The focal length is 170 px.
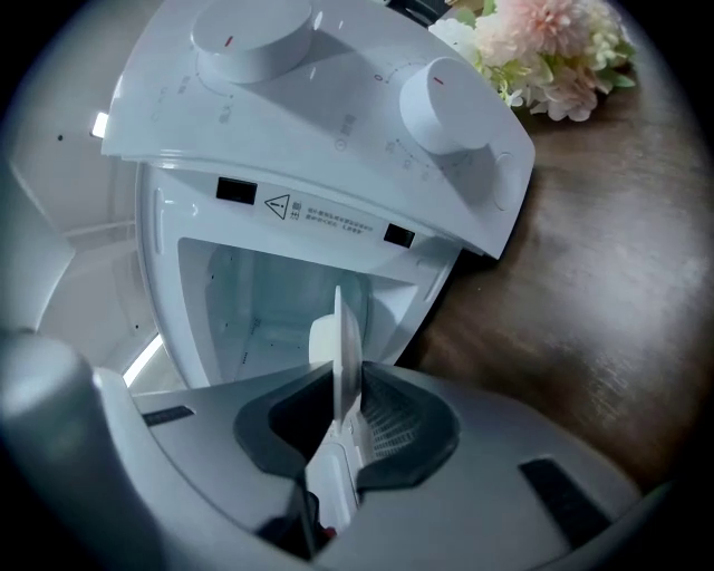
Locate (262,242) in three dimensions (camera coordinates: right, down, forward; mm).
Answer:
(-55, -23, 91)

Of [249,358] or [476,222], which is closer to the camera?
[476,222]

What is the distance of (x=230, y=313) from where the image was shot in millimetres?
260

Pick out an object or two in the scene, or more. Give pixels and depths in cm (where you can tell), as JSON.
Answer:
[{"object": "dark wooden tabletop", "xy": [602, 302]}, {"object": "control panel", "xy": [336, 135], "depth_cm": 5.0}, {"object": "white microwave", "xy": [160, 269]}, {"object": "white dish", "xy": [337, 347]}]

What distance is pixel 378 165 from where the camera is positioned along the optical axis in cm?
5.9

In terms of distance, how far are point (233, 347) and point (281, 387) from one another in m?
0.286

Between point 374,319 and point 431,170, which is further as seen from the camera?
point 374,319

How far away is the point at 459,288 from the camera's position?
0.490 ft

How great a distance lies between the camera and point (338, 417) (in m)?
0.088

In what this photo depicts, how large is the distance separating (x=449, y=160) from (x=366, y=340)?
19.4 centimetres

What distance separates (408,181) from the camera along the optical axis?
6.5 centimetres

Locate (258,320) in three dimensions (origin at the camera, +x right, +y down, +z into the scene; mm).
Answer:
(-249, 100, 391)

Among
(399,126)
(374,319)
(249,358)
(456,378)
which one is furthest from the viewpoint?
(249,358)

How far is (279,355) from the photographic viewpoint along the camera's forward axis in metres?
0.346

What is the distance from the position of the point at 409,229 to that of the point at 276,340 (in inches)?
15.58

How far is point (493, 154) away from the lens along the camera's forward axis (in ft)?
0.211

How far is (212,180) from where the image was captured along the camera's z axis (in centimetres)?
6.6

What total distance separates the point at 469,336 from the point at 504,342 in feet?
0.107
